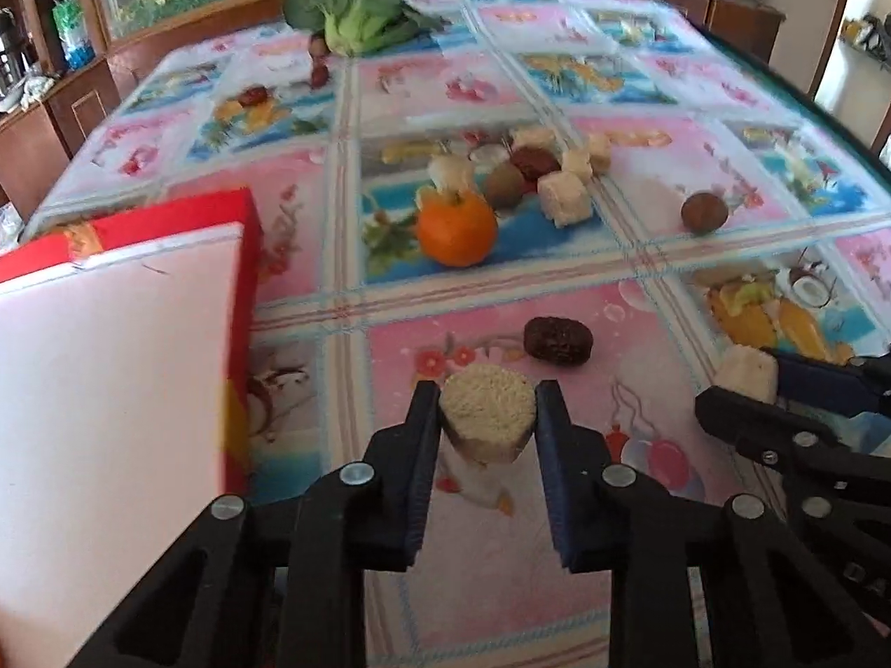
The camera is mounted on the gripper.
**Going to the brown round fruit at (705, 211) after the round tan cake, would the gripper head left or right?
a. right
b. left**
a

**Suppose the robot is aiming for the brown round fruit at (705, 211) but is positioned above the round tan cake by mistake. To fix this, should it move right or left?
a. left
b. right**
b

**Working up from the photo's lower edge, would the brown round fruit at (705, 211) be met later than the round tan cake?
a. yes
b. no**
a

